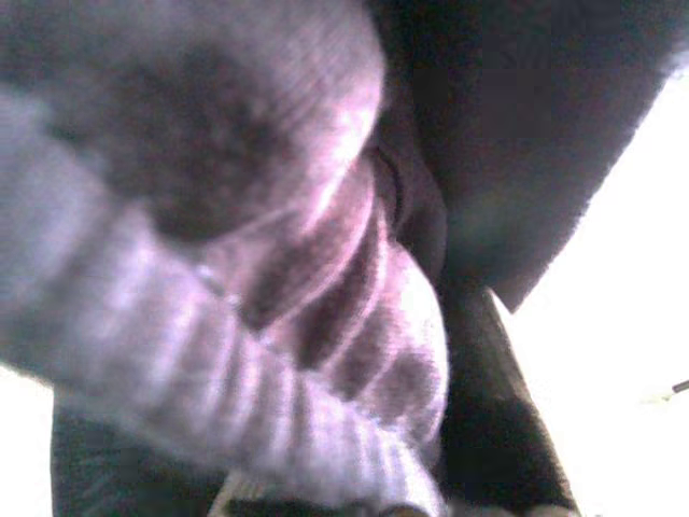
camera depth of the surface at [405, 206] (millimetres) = 65
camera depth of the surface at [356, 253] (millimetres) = 56
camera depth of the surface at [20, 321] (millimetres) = 64
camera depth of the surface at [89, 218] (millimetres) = 72
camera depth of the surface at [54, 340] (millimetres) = 68
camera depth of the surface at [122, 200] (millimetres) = 60
